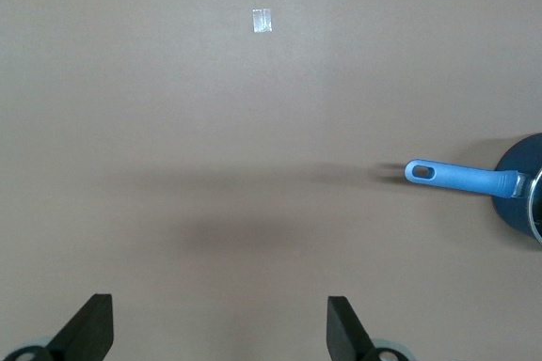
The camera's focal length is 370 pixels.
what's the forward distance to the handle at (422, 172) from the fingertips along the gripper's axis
29.5cm
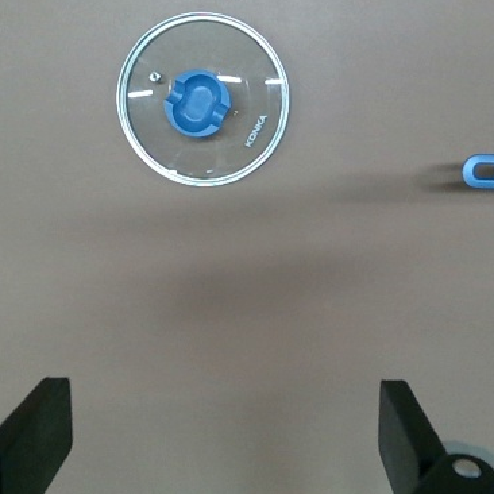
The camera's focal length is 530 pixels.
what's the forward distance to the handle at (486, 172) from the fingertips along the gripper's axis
30.0cm
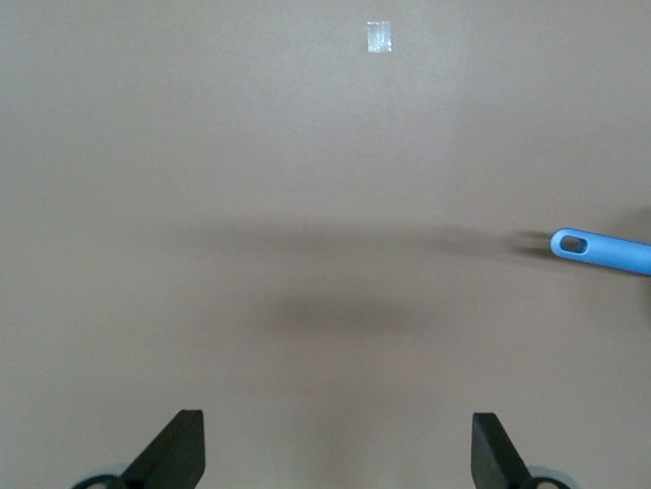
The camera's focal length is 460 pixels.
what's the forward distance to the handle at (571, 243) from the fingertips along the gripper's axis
29.1cm
